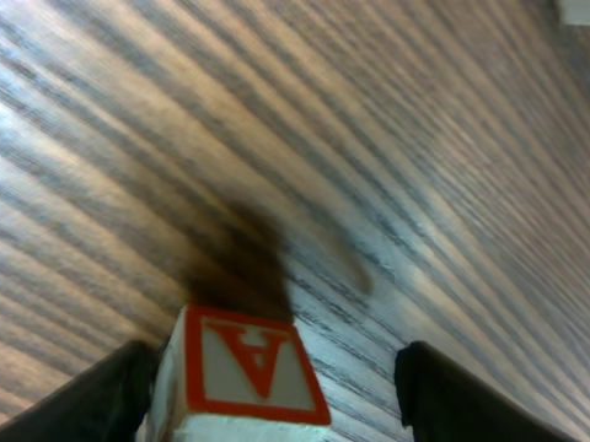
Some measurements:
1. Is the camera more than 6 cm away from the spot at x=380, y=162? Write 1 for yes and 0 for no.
1
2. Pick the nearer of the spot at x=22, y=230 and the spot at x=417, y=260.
The spot at x=22, y=230
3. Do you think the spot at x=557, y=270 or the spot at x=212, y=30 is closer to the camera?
The spot at x=212, y=30
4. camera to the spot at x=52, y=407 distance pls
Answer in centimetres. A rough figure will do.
Approx. 6 cm
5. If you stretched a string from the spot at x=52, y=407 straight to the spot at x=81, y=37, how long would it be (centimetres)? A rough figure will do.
Approx. 6 cm
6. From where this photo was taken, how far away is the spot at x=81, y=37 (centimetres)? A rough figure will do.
Approx. 6 cm
